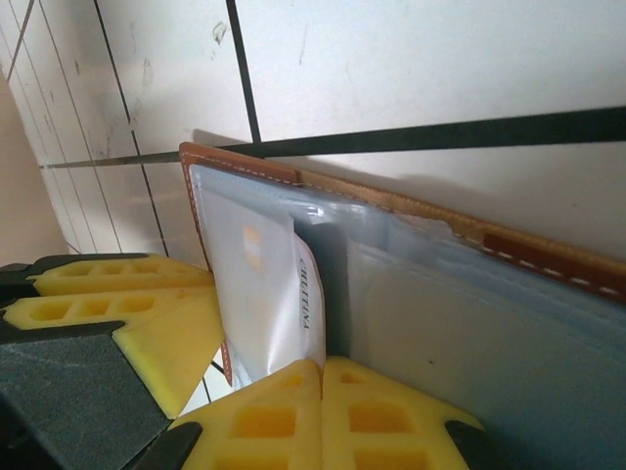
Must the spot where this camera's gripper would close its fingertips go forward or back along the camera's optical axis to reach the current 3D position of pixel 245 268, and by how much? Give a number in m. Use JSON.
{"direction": "forward", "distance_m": 0.023}

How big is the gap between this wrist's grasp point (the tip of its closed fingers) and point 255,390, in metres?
0.023

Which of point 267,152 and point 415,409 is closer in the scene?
point 415,409

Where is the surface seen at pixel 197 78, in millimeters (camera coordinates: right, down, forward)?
(-34, -47, 113)

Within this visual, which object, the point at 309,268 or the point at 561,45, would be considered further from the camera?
the point at 309,268

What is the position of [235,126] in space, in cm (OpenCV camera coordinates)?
(-2.1, -3.1, 10.6)

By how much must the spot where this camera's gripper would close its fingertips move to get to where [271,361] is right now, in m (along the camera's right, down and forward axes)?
(-0.015, 0.003, 0.024)

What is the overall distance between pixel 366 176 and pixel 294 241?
0.085 ft

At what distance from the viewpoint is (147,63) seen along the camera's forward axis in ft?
0.448

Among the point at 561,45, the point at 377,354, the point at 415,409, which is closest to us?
the point at 561,45

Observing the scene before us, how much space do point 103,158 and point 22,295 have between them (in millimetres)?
122

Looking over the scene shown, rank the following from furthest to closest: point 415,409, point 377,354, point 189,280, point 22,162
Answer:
point 22,162 → point 189,280 → point 377,354 → point 415,409

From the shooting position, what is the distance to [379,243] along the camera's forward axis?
7.8 centimetres

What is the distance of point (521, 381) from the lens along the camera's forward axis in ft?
0.204

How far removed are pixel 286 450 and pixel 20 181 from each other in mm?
582

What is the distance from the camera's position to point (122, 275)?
13.5 centimetres

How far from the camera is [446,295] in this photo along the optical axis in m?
0.070

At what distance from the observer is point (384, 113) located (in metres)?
0.067

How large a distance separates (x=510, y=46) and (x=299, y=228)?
0.187 ft

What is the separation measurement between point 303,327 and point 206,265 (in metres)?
0.069

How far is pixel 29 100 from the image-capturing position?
370mm

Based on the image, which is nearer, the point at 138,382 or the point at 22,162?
the point at 138,382

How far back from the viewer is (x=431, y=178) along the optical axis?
65mm

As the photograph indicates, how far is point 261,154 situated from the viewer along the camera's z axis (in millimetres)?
100

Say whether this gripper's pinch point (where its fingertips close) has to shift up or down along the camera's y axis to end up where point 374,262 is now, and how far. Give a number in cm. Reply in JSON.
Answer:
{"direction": "up", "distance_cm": 2.9}

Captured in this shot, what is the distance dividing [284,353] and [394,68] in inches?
3.12

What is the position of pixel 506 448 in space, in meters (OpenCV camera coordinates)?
(0.035, 0.037, 0.068)
